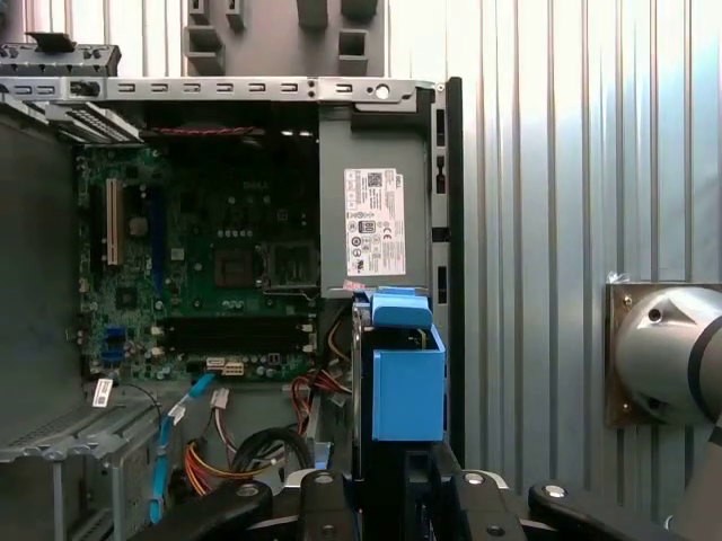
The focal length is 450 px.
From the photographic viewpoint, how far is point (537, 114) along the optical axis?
0.491 metres

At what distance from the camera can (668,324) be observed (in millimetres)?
446

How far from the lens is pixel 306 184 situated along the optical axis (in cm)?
45.5

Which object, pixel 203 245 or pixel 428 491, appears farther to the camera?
pixel 203 245

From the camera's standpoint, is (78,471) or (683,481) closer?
(78,471)

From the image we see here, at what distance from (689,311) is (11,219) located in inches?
24.57

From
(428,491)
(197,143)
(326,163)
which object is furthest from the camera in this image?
(197,143)

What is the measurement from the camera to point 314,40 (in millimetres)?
471

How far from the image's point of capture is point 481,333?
49.2cm

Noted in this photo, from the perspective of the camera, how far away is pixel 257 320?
0.456m

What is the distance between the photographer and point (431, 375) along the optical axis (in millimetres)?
121

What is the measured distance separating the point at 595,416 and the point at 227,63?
0.558 metres

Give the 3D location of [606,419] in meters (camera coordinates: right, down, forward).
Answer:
(0.277, 0.162, 0.499)

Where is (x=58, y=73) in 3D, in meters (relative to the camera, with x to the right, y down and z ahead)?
(-0.232, -0.156, 0.338)

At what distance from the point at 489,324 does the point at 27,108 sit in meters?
0.477

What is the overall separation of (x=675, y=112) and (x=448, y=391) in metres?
0.436

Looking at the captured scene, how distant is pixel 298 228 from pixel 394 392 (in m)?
0.352

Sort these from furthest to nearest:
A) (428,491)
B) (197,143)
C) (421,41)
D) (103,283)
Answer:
(421,41) > (103,283) > (197,143) > (428,491)

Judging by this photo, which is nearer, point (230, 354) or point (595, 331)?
point (230, 354)

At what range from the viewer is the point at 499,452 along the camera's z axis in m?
0.495

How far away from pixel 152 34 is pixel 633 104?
53.4 centimetres

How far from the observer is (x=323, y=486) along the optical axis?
0.357ft

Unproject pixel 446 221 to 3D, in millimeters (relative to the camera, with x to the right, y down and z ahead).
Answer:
(60, -39, 317)
